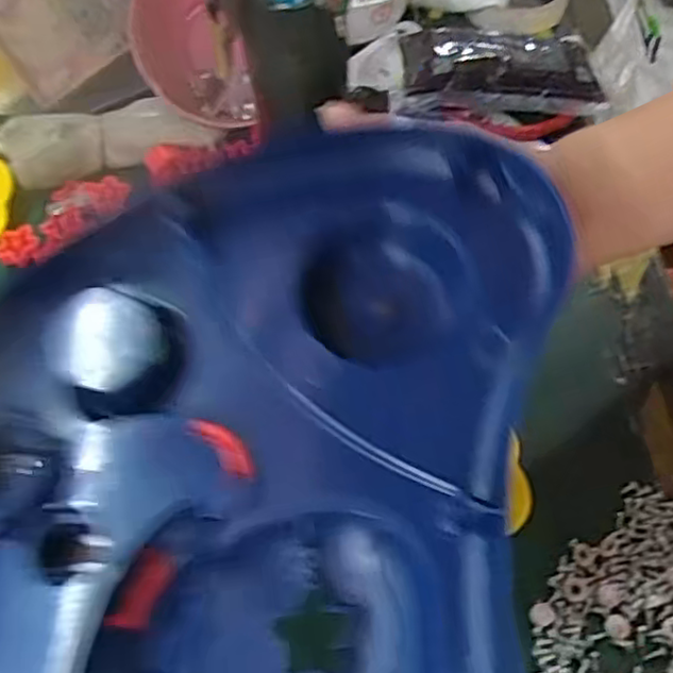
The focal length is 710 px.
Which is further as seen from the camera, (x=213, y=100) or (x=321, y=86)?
(x=213, y=100)

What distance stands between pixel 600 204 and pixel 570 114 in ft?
0.752

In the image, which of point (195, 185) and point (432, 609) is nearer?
point (432, 609)

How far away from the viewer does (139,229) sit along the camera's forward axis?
0.241m

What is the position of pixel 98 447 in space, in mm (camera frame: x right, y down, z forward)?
(-73, 33, 220)

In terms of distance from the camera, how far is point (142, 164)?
17.59 inches

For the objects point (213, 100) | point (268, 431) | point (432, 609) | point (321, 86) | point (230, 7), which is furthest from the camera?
point (213, 100)

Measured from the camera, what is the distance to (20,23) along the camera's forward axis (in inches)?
18.98

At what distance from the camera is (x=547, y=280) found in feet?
0.728

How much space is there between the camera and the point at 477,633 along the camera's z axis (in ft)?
0.625

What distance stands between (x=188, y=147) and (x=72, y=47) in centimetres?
12.8

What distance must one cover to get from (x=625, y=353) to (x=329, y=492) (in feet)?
0.808

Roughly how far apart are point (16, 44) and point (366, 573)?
0.452m

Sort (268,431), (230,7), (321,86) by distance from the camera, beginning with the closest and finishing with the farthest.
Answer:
(268,431), (230,7), (321,86)

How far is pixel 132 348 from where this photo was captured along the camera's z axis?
0.214m

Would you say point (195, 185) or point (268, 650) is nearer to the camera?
point (268, 650)

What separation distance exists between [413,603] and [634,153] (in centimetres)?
19.8

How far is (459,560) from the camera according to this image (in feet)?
0.649

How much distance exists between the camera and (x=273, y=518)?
0.679ft

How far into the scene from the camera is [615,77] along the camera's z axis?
0.715 metres

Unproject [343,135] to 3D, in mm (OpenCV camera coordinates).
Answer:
(2, -68, 236)

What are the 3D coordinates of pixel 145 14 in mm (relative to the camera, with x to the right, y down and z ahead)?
(-119, -200, 432)
